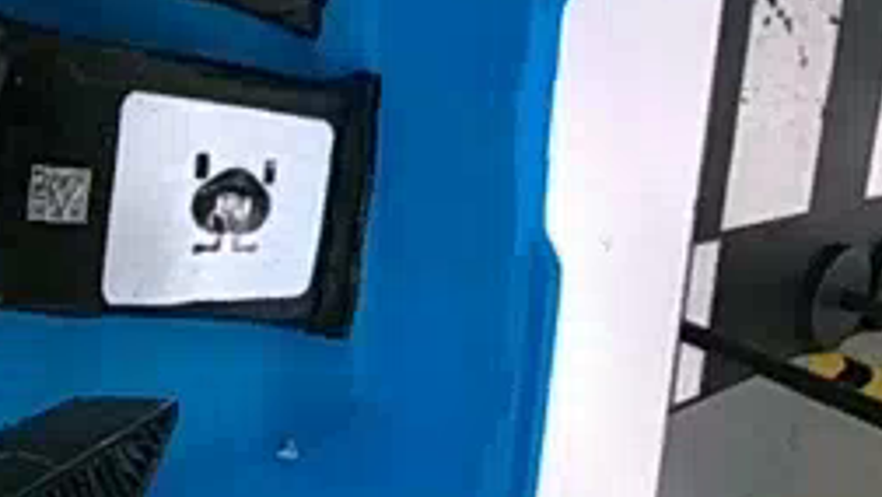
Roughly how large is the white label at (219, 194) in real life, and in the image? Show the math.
Real size ≈ 5.5 cm
Endpoints: (208, 299), (229, 108)
Size in pixels = sqrt((229 - 208)^2 + (299 - 108)^2) = 192 px
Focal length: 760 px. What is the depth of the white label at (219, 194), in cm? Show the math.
Depth = focal length * real size / size in pixels = 760 * 5.5 / 192 = 21.8 cm
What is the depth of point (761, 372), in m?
1.547
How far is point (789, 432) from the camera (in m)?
2.254
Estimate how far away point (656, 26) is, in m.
0.357
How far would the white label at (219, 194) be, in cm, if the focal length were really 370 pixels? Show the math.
Depth = focal length * real size / size in pixels = 370 * 5.5 / 192 = 10.6 cm
